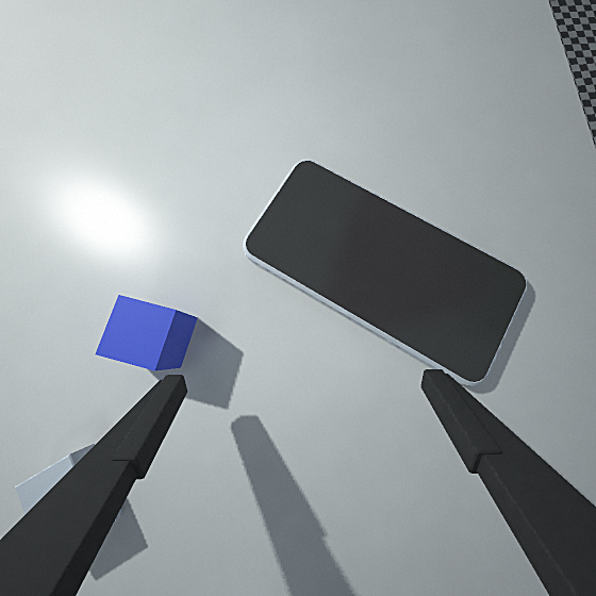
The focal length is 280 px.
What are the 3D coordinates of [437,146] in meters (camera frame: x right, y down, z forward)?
(0.088, -0.095, 0.175)

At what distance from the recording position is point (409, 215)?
0.514 feet

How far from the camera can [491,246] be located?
16.2 cm

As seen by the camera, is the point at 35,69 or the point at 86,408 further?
the point at 35,69

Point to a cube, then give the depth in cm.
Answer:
[146, 334], 12.4 cm

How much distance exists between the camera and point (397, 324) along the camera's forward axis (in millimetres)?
145

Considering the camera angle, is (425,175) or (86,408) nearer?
(86,408)

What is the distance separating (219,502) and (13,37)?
32.4cm

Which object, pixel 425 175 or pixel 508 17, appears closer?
pixel 425 175

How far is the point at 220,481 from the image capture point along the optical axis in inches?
5.43

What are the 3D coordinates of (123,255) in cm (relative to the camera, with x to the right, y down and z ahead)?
(-10.0, -2.4, 16.1)

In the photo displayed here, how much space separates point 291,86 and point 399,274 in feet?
0.47

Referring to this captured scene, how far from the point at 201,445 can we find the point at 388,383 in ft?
0.33

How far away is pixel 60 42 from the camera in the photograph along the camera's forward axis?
7.51 inches

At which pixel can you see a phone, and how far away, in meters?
[387,270], 0.150 meters

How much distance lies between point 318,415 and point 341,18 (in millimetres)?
261

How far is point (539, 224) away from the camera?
16.5 cm

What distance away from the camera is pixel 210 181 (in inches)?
6.70

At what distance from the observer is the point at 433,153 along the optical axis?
174 millimetres
